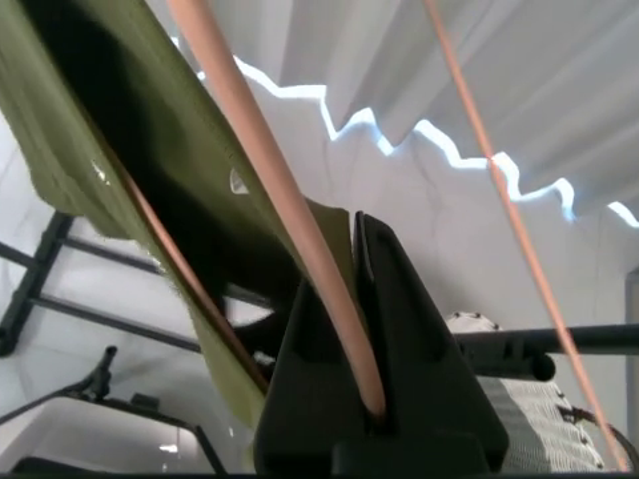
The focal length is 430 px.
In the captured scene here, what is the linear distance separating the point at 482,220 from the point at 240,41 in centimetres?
81.6

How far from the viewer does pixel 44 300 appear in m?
0.955

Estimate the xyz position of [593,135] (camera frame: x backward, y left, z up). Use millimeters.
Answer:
(-1029, -653, 250)

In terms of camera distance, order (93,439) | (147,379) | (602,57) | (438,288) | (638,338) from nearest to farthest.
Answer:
1. (638,338)
2. (93,439)
3. (602,57)
4. (147,379)
5. (438,288)

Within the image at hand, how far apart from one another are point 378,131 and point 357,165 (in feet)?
0.392

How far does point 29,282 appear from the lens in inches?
36.85

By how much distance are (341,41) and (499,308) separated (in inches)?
31.92

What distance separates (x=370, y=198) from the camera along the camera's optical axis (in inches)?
46.64

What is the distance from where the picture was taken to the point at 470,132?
1175 millimetres

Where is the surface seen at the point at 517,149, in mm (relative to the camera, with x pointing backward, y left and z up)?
(-1190, -544, 248)

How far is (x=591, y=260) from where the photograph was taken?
1295 mm

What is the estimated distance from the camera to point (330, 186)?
1.170 m

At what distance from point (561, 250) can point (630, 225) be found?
0.281 m

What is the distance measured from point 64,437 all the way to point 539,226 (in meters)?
1.272

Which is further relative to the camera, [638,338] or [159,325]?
[159,325]

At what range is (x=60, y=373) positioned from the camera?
0.934m

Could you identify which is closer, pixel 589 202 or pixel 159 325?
pixel 159 325

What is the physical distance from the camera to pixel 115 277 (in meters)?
1.002

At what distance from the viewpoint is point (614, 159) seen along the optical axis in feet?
3.543

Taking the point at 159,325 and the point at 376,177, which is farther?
the point at 376,177

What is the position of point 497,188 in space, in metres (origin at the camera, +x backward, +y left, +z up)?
(-1.283, -0.527, 0.152)

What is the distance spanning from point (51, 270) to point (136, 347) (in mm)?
265

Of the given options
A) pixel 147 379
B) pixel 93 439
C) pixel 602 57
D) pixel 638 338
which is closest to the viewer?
pixel 638 338
